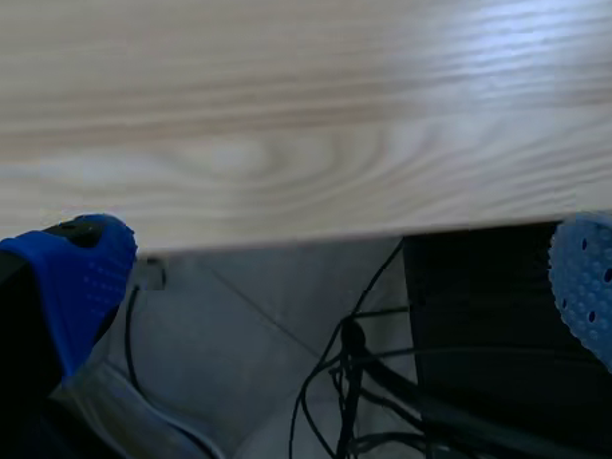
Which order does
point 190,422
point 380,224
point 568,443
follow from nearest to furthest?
1. point 380,224
2. point 568,443
3. point 190,422

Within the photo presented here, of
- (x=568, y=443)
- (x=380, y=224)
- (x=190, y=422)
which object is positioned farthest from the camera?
(x=190, y=422)

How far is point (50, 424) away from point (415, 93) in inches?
31.38

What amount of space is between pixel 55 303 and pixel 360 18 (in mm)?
146

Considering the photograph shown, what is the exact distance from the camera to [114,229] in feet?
0.336

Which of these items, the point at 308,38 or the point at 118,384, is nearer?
the point at 308,38

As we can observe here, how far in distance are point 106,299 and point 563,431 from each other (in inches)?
14.97

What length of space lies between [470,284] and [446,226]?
0.786 ft

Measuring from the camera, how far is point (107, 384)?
0.862 meters

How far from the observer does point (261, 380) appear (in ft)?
2.823

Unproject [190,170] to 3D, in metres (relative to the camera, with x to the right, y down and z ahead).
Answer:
(-0.039, -0.020, 0.178)

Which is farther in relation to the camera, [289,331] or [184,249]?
[289,331]

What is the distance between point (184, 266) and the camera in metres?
0.891

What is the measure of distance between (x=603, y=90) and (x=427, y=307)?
0.243 metres

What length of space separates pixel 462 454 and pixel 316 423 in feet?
1.707

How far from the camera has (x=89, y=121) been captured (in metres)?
0.181

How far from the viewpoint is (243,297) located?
88.1cm

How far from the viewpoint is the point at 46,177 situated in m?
0.179

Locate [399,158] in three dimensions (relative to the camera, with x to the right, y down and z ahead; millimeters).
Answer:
(32, -24, 178)

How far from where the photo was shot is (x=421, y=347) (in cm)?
39.3

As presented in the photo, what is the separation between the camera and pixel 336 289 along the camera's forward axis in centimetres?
88.0

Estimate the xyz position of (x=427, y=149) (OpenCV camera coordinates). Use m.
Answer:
(0.041, -0.027, 0.178)
